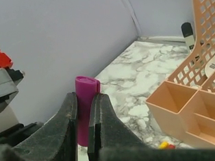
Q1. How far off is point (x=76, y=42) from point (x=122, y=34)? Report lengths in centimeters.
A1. 18.1

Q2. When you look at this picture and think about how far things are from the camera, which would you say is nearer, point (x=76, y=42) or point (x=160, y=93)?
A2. point (x=160, y=93)

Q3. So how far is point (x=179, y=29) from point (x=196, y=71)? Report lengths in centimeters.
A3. 25.6

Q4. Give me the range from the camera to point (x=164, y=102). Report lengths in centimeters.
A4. 54.2

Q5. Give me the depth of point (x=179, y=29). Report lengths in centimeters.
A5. 80.5

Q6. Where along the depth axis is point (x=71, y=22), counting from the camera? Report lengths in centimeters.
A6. 82.5

